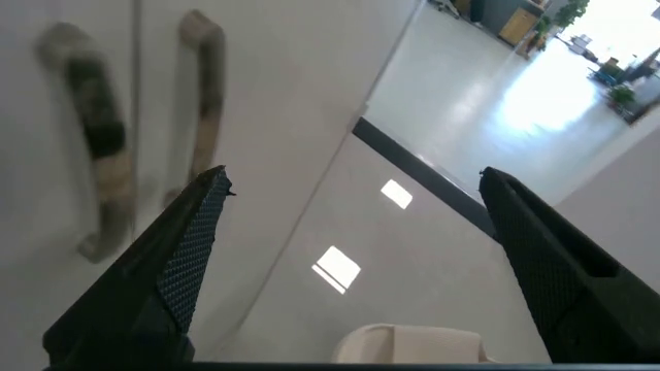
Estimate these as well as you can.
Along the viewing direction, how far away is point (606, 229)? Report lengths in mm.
Maybe 1039 mm.
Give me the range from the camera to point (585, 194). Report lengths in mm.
About 1050 mm from the camera.
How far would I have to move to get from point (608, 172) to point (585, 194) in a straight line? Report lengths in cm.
My estimate is 9.0 cm.
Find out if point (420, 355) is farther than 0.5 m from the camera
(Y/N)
N
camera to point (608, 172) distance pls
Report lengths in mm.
Around 996 mm.
